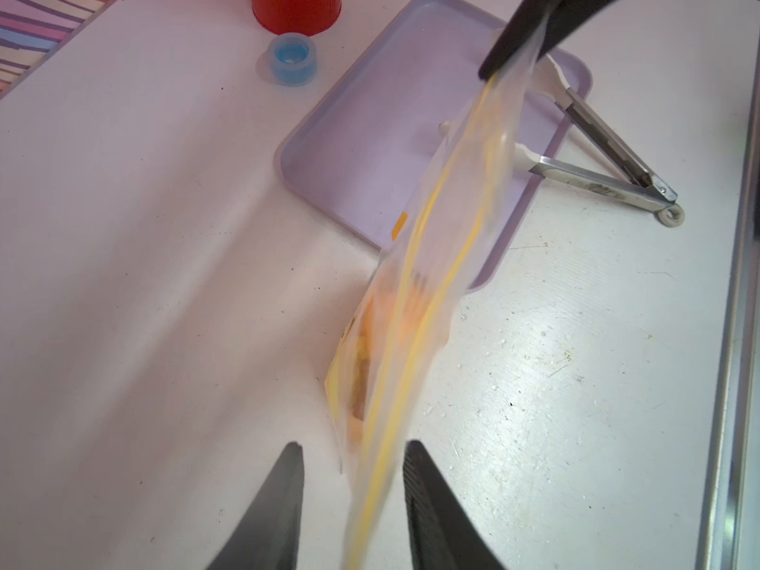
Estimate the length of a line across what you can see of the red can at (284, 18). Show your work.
Real size: about 9.2 cm
Opposite edges: (256, 18), (337, 18)
Size in pixels = 337 - 256 = 81 px
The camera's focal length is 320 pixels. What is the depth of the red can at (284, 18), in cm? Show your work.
Distance = focal length * real size / size in pixels = 320 * 9.2 / 81 = 36.3 cm
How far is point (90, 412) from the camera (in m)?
0.234
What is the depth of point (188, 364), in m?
0.247
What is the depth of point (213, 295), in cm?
26.6
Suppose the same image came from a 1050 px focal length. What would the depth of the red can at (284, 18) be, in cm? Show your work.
Distance = focal length * real size / size in pixels = 1050 * 9.2 / 81 = 119.3 cm
